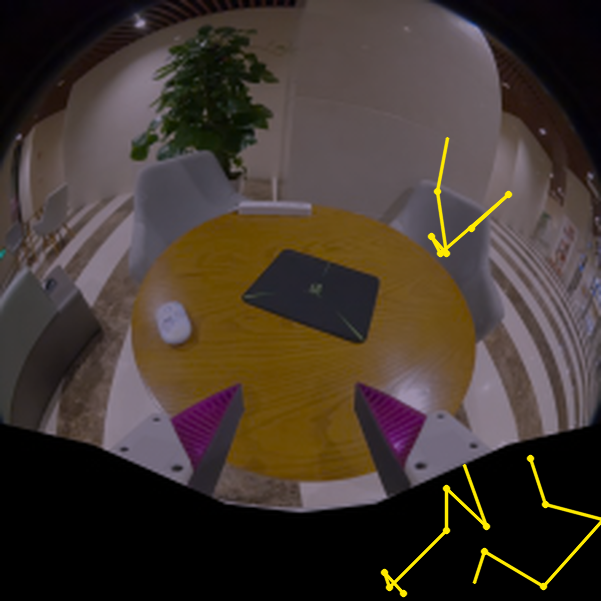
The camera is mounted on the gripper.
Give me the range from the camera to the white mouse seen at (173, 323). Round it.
around 36cm

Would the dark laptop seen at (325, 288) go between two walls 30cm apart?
yes

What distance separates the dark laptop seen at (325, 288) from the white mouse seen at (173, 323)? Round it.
around 31cm

